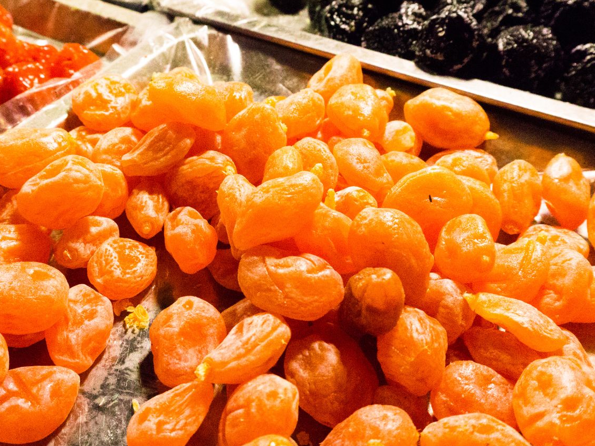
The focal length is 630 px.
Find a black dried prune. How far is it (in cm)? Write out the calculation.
Pixel: (448, 41)
Edge pixels: (425, 69), (472, 15)
Span in pixels = √((472 − 425)² + (69 − 15)²) = 72 px
Physical span ≈ 3.1 cm
Distance = focal length × physical span / span in pixels = 630 × 3.1 / 72 = 27.1 cm
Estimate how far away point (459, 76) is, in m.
0.275
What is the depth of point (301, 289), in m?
0.179
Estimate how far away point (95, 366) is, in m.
0.205
